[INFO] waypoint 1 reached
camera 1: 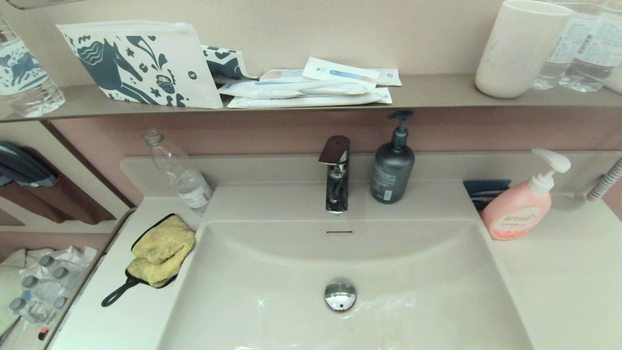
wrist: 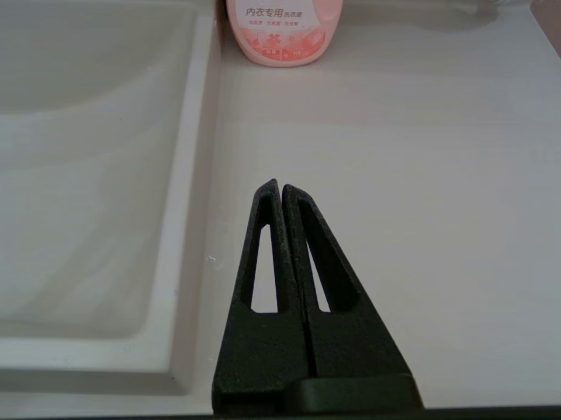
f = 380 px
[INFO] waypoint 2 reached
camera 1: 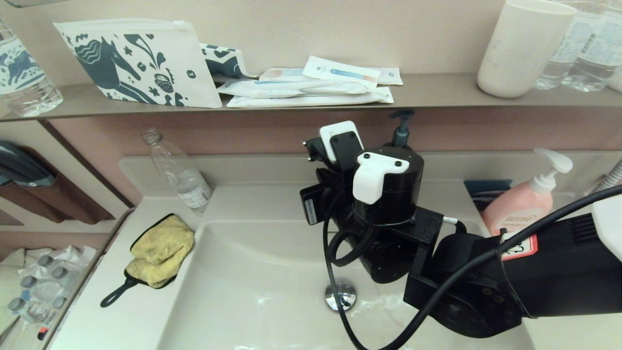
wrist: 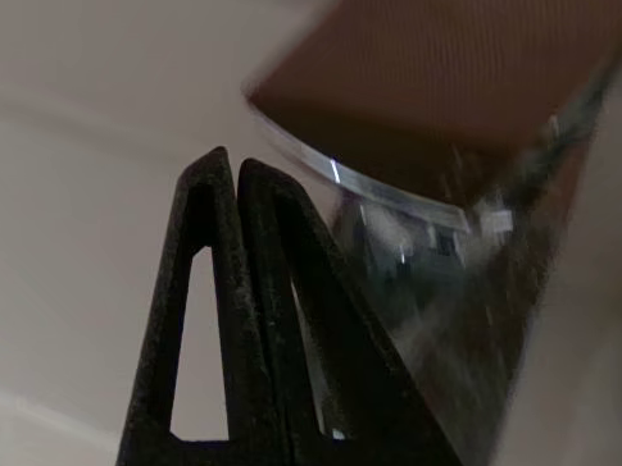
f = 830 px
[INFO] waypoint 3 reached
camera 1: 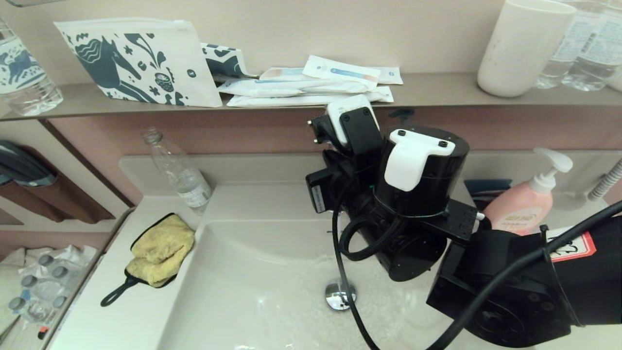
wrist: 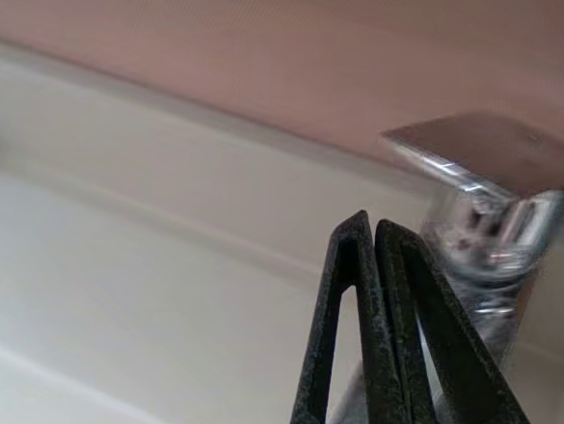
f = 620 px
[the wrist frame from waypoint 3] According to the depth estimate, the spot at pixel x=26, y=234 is 0.38 m from the camera.
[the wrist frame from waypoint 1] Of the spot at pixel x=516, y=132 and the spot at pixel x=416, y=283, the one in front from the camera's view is the spot at pixel x=416, y=283.
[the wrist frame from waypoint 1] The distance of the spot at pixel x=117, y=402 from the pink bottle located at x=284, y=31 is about 0.33 m.
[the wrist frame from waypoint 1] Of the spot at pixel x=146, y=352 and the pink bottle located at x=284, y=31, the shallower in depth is the spot at pixel x=146, y=352.
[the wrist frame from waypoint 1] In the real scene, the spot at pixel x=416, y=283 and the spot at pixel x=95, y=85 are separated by 0.37 m, point to point.
